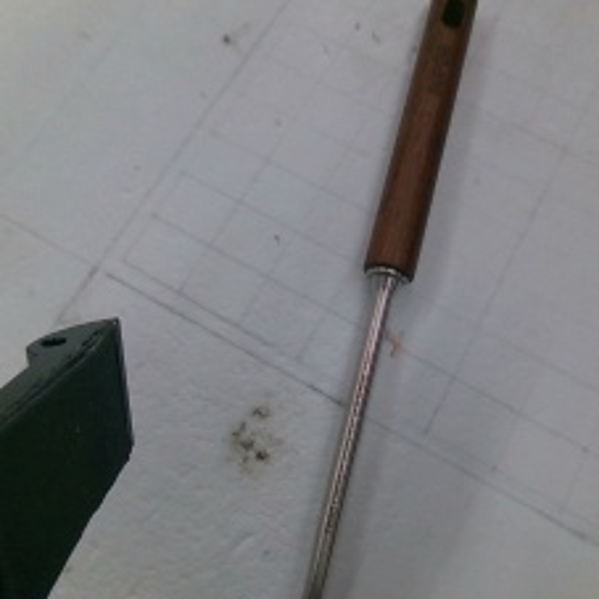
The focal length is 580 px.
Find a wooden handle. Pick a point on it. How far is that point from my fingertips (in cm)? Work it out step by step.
Where the fingertips would meet: pixel (376, 354), depth ~ 11.4 cm
Wooden handle: pixel (431, 101), depth ~ 20.1 cm
Forward = object depth - fingertip depth = 20.1 - 11.4 = 8.7 cm
Right of the fingertips ~ 2.7 cm
Down from the fingertips ~ -8.3 cm
Straight-line distance = sqrt(forward**2 + right**2 + down**2) = sqrt(8.7**2 + 2.7**2 + (-8.3)**2) = 12.3 cm
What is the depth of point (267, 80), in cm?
22.1
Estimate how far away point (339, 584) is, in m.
0.17
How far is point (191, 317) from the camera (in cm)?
19.2
